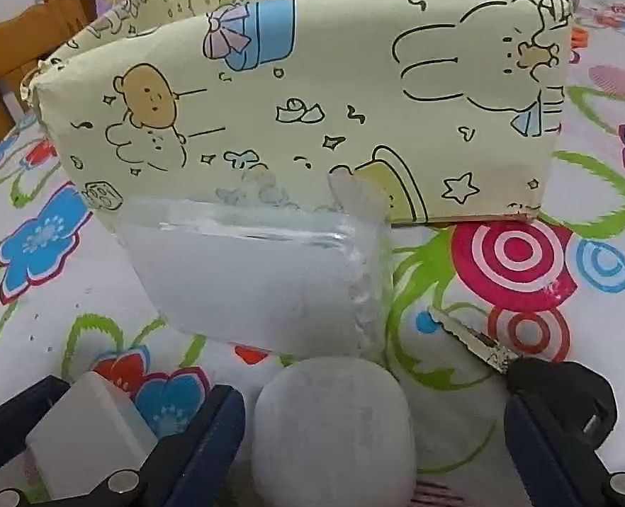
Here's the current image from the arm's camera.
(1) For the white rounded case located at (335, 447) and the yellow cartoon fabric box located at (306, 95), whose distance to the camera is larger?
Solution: The yellow cartoon fabric box, I'd say.
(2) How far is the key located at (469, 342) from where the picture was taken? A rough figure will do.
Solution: Somewhere near 14cm.
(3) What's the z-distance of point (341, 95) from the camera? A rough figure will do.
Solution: The camera is 13cm from point (341, 95).
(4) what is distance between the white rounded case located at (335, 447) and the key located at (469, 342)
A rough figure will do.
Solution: Roughly 6cm.
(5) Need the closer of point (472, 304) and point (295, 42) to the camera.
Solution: That would be point (295, 42).
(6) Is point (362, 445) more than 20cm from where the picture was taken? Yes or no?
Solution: no
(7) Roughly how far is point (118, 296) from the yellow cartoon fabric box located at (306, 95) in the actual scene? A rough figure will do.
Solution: About 12cm apart.
